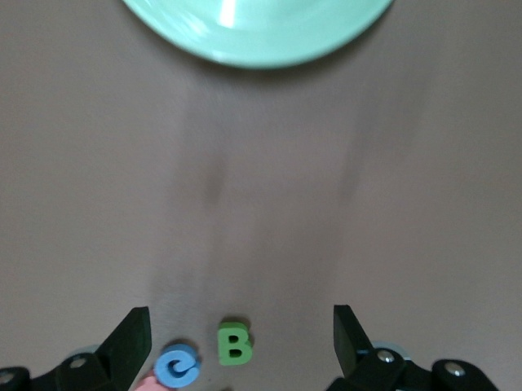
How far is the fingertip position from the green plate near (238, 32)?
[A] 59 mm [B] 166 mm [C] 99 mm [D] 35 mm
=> B
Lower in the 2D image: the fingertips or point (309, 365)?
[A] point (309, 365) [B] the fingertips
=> A
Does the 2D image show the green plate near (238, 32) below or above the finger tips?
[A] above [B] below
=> A
